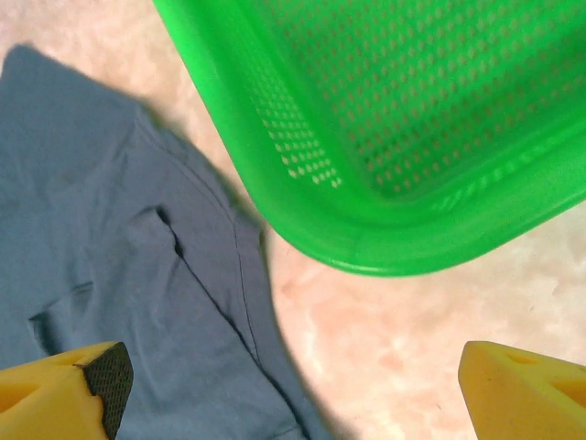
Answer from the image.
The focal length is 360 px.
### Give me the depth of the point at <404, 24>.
Approx. 23.2 centimeters.

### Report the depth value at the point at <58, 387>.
Approx. 6.9 centimeters.

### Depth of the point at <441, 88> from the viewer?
Approx. 22.0 centimeters.

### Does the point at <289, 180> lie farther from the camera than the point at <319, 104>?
No.

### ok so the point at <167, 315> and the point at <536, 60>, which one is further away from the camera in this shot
The point at <167, 315>.

